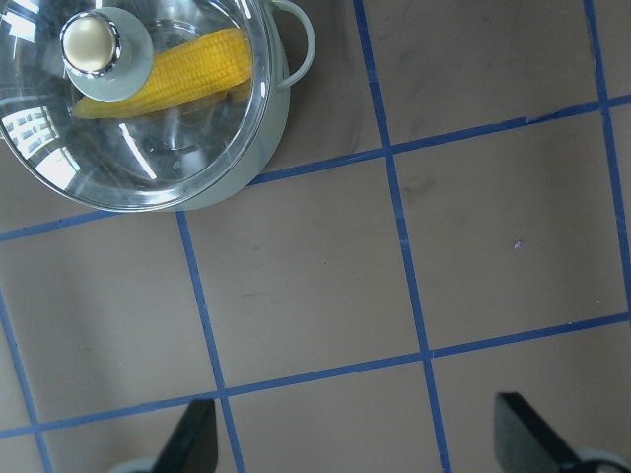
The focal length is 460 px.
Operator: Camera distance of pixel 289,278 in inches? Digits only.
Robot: 20.5
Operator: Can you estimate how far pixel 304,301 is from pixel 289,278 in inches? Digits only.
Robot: 1.2
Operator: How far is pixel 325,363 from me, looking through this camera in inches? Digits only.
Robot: 20.9
